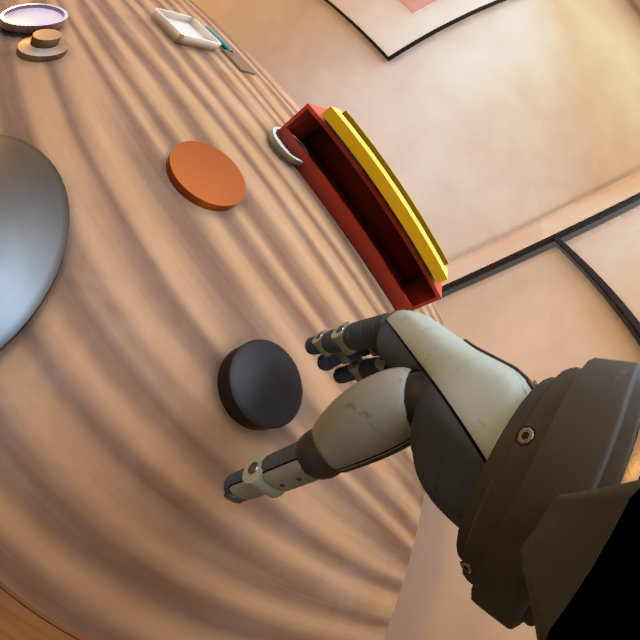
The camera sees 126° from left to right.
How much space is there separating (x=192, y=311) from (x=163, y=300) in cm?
2.4

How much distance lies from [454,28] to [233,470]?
1.99m

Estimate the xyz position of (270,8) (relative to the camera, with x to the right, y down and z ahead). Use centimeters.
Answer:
(-31.9, -200.8, 107.6)

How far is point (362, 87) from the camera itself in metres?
1.28

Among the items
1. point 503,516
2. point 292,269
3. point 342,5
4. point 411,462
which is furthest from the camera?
point 342,5

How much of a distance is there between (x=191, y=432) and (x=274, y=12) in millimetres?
2249

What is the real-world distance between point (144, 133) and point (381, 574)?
0.52 metres

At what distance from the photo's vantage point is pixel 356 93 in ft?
4.31

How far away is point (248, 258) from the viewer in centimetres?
26.1

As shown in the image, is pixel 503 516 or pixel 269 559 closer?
pixel 503 516

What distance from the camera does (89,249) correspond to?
14.7 cm

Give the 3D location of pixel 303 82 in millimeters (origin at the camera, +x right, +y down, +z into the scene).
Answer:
(-101, -1450, 1361)

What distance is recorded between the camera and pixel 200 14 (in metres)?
0.40

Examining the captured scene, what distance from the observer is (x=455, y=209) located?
1.50 meters

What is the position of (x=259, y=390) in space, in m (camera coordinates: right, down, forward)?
(-0.041, 0.048, 0.191)

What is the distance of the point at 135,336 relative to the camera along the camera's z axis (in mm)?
158

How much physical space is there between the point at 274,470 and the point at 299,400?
0.12m

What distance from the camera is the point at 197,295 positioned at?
0.20 meters

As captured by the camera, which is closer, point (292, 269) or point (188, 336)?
point (188, 336)

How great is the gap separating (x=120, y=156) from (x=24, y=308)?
158mm

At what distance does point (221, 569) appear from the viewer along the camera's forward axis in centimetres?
13.2

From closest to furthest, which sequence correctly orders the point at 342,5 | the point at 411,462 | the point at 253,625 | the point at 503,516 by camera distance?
the point at 503,516 < the point at 253,625 < the point at 411,462 < the point at 342,5

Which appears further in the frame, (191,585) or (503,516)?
(191,585)
